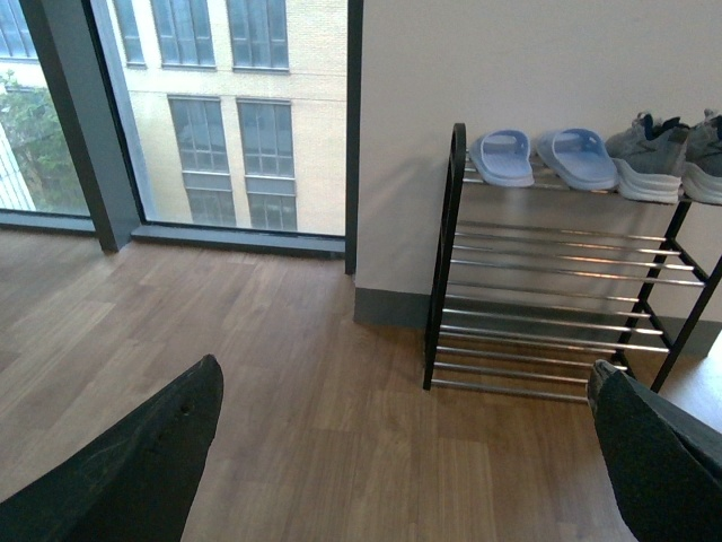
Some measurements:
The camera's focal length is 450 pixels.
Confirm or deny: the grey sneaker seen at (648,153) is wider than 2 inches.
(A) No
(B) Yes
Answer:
(B) Yes
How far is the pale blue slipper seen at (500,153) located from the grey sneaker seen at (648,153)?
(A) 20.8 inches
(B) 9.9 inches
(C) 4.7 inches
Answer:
(B) 9.9 inches
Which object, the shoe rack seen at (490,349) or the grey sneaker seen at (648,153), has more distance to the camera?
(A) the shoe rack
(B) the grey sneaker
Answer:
(A) the shoe rack
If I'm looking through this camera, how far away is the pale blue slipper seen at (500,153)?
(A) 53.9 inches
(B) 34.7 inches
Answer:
(B) 34.7 inches
